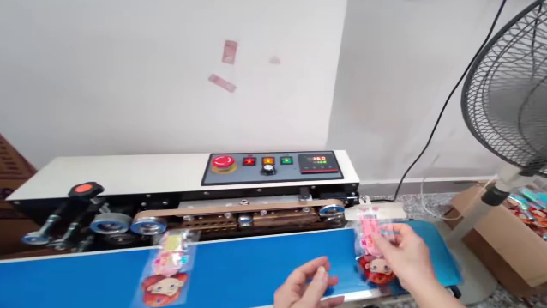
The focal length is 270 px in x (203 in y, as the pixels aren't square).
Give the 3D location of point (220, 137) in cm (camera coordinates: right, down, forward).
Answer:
(-10.5, -4.6, 62.4)

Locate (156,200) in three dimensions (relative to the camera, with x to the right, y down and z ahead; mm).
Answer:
(-189, 107, 520)

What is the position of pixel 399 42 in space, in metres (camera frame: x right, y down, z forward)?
(0.316, -0.372, 0.620)

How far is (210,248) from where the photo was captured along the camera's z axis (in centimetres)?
48.1

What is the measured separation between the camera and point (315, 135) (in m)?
0.617

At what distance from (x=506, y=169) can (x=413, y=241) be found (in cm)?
36.3

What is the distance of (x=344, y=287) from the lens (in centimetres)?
45.1

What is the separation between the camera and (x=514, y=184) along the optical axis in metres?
0.520

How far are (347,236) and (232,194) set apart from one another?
0.228m

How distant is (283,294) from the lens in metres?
0.336

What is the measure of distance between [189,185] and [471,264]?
932 millimetres

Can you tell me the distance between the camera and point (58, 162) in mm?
569

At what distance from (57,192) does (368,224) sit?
47.0 cm

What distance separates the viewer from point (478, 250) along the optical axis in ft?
2.626

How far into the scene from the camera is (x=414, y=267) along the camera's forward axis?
0.330 meters

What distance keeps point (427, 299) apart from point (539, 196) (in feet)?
2.709

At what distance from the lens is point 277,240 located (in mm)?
477
